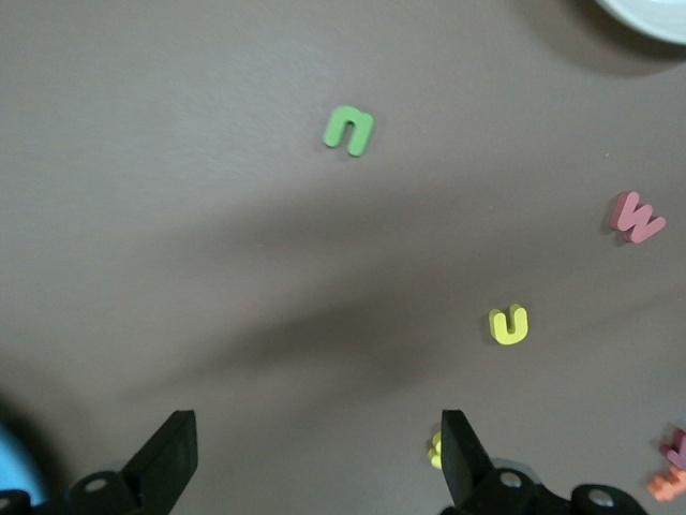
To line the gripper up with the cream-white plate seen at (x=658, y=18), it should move 0.18 meters right and 0.19 meters up.
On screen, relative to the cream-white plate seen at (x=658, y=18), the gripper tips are lower.
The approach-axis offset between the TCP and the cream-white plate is 0.08 meters.
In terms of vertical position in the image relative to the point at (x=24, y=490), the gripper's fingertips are further up.
